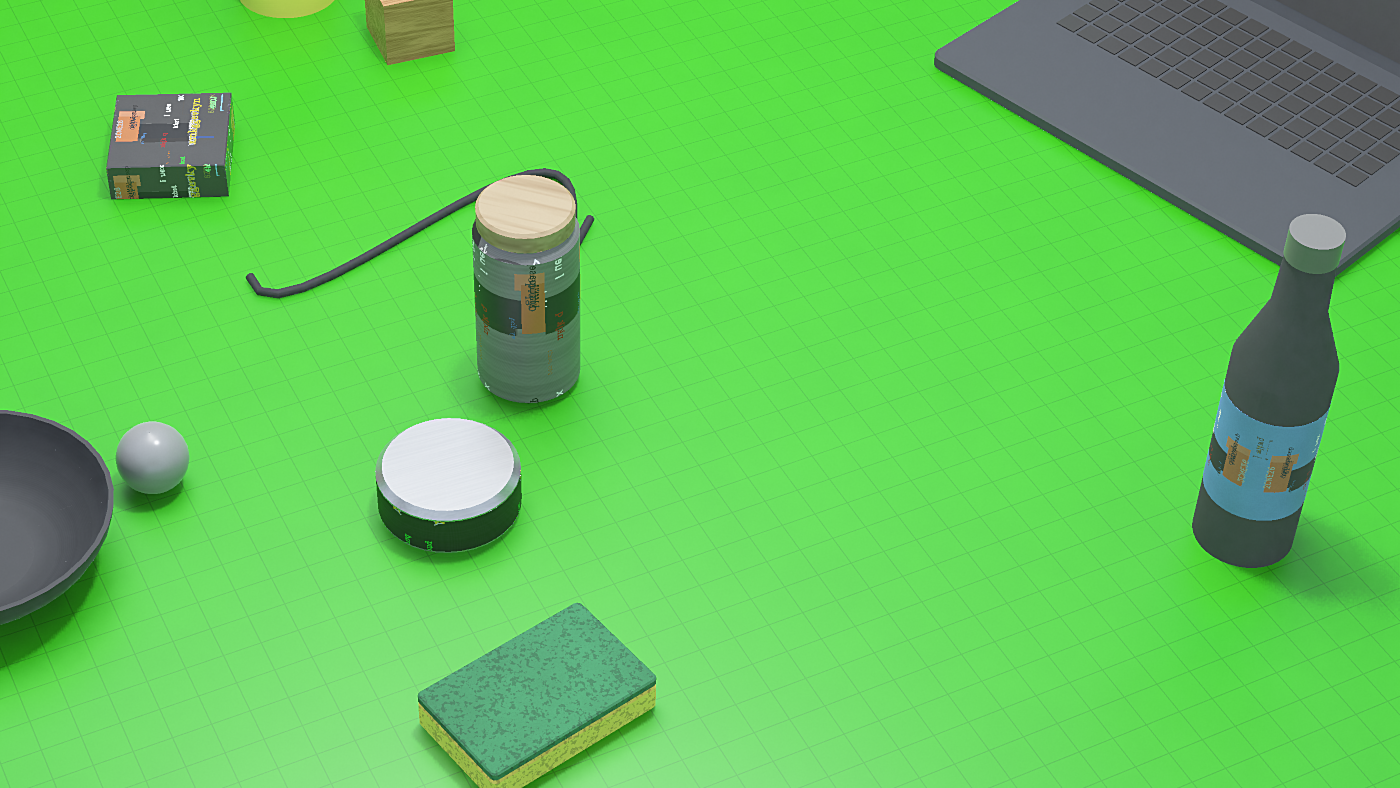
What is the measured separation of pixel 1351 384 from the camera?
1627 mm

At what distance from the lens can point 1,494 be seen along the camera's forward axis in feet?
4.96

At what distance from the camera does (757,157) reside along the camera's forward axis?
5.840 feet

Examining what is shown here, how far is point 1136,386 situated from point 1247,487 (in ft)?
0.55

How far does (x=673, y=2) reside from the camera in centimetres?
191.4

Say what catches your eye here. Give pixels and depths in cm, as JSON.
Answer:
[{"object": "ball", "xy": [152, 457], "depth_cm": 149.7}, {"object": "can", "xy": [448, 485], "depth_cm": 148.9}]

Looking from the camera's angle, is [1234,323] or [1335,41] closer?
[1234,323]

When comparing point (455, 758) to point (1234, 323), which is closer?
point (455, 758)

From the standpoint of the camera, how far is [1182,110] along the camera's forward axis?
1.81 m

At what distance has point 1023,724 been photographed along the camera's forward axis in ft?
4.65

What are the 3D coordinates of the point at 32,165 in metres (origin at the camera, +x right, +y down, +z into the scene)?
(-0.455, -0.156, 1.750)

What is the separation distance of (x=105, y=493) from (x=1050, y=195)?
2.214 ft

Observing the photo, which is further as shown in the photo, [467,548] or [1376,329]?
[1376,329]

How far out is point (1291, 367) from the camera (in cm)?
140.7

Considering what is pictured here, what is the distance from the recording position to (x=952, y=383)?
1617 mm

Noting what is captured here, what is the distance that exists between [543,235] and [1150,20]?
1.986 feet

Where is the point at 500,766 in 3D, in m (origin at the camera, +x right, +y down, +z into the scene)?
(-0.105, 0.196, 1.353)

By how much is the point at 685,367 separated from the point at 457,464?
187 millimetres
